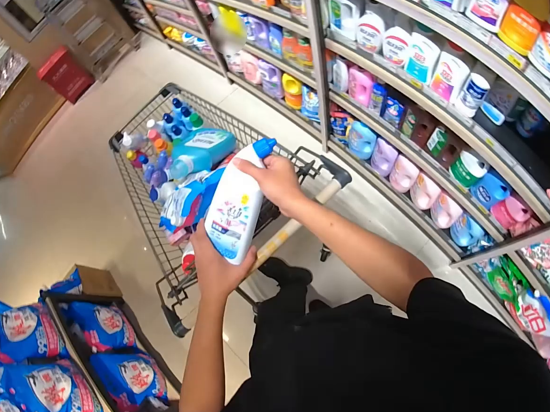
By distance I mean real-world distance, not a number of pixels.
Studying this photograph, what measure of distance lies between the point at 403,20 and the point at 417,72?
17.3 centimetres

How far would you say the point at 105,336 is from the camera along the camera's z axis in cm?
119.2

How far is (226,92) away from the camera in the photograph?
2.085 m

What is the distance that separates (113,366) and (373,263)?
136.3 centimetres

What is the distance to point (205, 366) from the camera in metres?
0.434

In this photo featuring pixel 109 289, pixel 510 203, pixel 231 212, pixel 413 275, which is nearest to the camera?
pixel 413 275

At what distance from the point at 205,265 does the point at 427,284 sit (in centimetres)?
38.4

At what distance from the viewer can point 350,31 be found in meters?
0.843

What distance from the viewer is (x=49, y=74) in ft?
6.527

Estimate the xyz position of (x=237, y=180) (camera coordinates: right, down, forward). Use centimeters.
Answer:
(-6.5, -4.5, 50.4)

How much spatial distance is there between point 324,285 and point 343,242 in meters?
1.108

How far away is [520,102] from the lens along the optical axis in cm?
60.9

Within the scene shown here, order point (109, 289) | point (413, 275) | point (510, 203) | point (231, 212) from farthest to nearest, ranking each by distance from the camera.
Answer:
point (109, 289) → point (510, 203) → point (231, 212) → point (413, 275)

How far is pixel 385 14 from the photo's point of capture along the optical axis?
703 millimetres

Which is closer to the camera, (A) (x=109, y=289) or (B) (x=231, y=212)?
(B) (x=231, y=212)

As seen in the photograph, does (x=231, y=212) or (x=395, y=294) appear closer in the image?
(x=395, y=294)

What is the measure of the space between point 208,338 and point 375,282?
0.306 m

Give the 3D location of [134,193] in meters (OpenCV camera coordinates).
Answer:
(-0.477, -0.045, 0.905)

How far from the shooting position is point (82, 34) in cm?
190.8

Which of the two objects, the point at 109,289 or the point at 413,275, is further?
the point at 109,289

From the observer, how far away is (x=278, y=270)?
1.435 metres

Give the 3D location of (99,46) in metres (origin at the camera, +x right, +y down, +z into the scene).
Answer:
(-1.667, -1.577, 2.119)

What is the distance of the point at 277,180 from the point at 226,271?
0.641 feet
